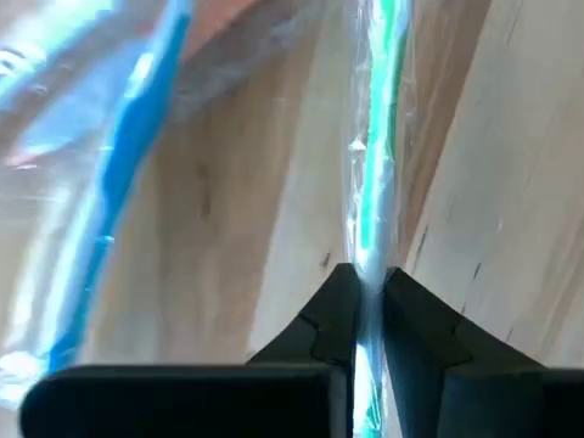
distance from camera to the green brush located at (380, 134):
115 mm
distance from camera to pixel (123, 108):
118 mm
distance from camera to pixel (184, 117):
121 mm
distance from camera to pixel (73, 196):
130 mm
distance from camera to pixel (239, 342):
141 mm
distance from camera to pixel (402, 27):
107 mm
